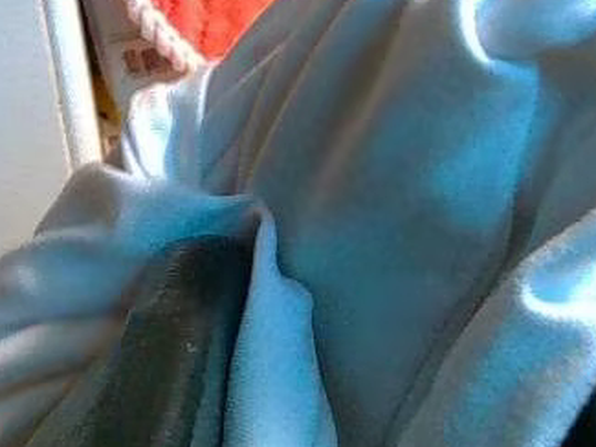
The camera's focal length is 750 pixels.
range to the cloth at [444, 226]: 0.08 m
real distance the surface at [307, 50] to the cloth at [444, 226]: 0.04 m
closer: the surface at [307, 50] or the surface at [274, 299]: The surface at [274, 299]
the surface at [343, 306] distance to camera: 0.09 m
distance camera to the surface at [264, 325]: 0.08 m
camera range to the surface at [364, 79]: 0.09 m
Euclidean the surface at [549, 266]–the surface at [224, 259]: 0.04 m
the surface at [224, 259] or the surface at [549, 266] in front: The surface at [549, 266]
